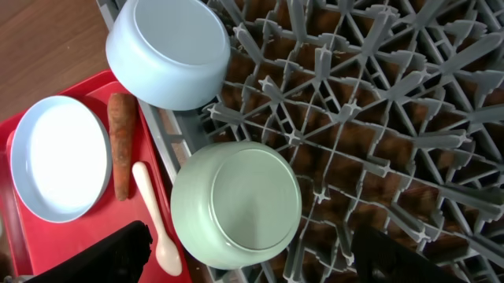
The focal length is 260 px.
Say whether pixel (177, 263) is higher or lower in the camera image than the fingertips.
lower
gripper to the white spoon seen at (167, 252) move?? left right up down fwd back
left 4.2 inches; down 7.7 inches; forward 6.5 inches
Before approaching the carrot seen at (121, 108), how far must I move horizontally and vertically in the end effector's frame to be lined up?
left 6.4 inches; down 1.0 inches
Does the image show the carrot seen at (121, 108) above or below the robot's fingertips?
above
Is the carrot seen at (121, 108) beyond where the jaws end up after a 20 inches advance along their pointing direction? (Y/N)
N
